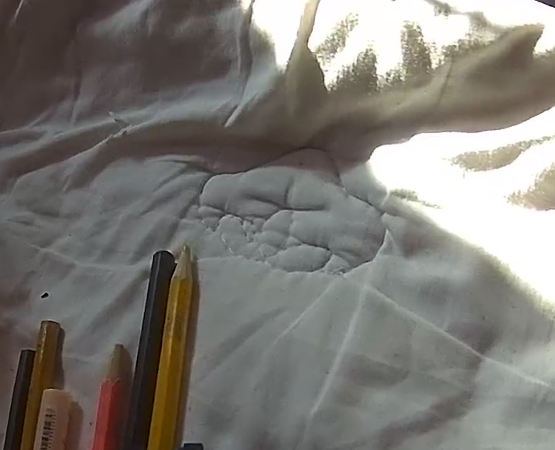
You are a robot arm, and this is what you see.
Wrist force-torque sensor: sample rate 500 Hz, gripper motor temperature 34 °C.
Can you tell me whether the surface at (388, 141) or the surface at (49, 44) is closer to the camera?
the surface at (388, 141)

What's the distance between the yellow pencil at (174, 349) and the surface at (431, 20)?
5 inches

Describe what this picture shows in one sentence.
Several pencils in different colours lie at the lower left on a wrinkled white cloth, with bright light falling across the upper right.

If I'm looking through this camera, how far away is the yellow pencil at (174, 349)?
5 inches

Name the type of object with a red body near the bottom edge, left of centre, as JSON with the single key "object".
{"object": "pencil"}

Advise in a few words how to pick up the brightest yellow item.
Grip gently across its middle.

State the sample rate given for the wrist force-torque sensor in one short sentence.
The sample rate is 500 Hz.

